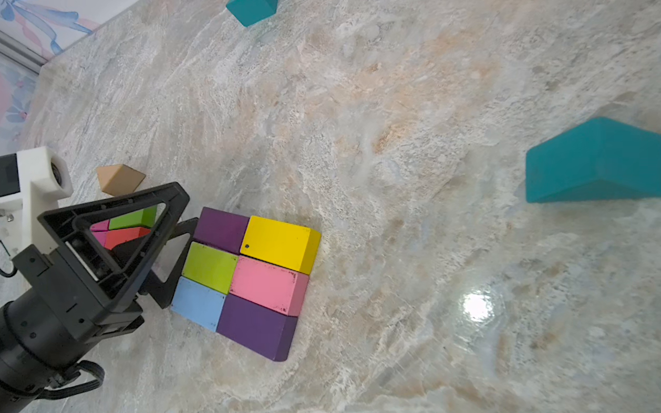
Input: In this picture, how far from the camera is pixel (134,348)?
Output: 32.4 centimetres
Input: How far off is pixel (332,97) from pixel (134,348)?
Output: 28.4 centimetres
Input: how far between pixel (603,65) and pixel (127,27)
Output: 59.0 centimetres
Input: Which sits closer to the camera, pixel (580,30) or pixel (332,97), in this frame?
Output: pixel (580,30)
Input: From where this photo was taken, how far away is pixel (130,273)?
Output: 20.7 centimetres
